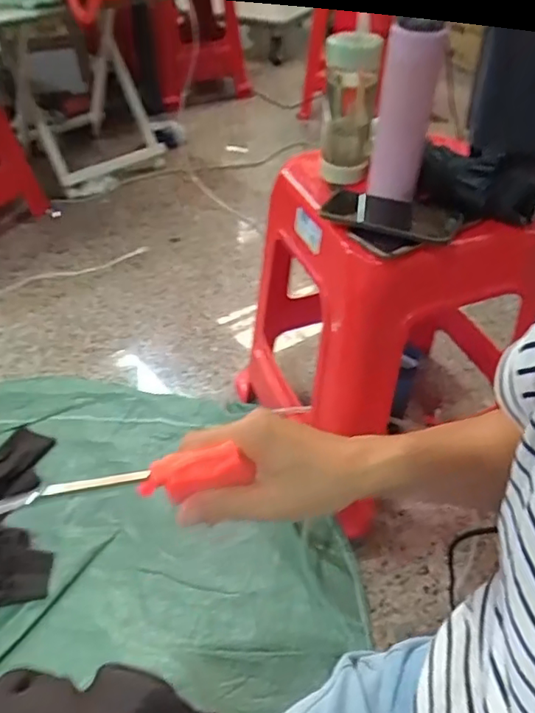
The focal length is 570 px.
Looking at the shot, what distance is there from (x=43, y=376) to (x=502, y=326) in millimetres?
956

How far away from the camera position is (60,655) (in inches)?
30.14

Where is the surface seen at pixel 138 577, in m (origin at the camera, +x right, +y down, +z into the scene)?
(-0.196, 0.337, 0.870)

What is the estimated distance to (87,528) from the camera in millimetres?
923

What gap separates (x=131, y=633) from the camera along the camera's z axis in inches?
31.73

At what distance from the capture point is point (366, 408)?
737mm

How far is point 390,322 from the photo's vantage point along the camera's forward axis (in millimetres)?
697

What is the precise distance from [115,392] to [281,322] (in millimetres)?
369

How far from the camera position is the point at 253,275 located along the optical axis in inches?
53.46

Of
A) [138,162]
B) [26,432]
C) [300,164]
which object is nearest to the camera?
[300,164]

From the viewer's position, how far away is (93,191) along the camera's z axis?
62.47 inches

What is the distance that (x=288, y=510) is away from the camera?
359mm

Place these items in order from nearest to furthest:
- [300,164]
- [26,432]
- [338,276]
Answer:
[338,276]
[300,164]
[26,432]

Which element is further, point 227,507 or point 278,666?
point 278,666

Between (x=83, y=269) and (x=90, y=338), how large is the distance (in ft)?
0.79

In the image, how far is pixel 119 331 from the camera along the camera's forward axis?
1278 mm

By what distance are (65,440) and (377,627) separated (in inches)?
24.21

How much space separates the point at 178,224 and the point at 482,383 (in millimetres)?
860

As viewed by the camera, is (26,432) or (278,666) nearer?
(278,666)

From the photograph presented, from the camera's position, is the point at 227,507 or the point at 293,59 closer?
the point at 227,507

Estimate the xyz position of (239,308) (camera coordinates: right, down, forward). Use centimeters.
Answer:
(-6.8, -12.0, 141.5)

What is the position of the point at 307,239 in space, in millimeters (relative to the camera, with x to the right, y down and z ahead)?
(51, -149, 725)

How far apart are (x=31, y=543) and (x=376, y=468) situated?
702 mm
